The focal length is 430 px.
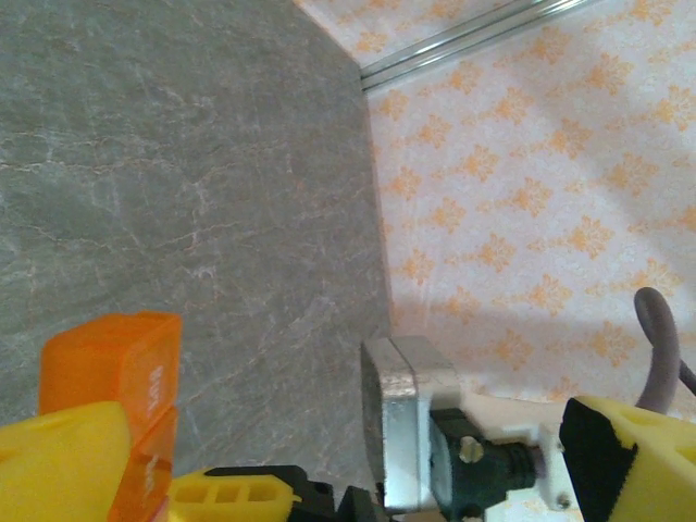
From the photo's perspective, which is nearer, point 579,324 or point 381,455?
point 381,455

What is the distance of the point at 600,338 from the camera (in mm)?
562

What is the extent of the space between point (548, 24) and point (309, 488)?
0.71 meters

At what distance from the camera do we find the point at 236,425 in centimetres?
35.5

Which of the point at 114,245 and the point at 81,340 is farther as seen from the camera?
the point at 114,245

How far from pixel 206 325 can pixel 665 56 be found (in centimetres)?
64.6

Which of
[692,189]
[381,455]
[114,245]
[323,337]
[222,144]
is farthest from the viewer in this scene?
[692,189]

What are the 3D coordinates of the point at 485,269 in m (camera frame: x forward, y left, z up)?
(0.643, -0.215, -0.011)

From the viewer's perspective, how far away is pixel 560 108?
0.60m

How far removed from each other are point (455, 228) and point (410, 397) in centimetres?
58.8

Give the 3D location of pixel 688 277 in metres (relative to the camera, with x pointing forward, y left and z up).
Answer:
(0.519, -0.424, -0.019)

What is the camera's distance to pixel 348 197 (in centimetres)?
59.9

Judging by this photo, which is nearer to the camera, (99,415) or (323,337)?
(99,415)

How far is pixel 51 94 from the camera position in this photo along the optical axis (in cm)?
27.0

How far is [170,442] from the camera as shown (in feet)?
0.43

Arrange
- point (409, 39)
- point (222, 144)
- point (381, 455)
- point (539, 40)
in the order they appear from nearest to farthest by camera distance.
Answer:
point (381, 455) < point (222, 144) < point (539, 40) < point (409, 39)

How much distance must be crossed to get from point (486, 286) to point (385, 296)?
0.499 feet

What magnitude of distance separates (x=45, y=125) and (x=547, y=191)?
1.929 feet

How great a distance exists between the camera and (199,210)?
0.36 metres

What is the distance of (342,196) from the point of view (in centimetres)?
58.3

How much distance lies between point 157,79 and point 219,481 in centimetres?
31.4

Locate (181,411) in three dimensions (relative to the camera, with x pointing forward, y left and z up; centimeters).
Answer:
(31.2, 11.8, -11.0)

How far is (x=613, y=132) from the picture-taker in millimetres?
569
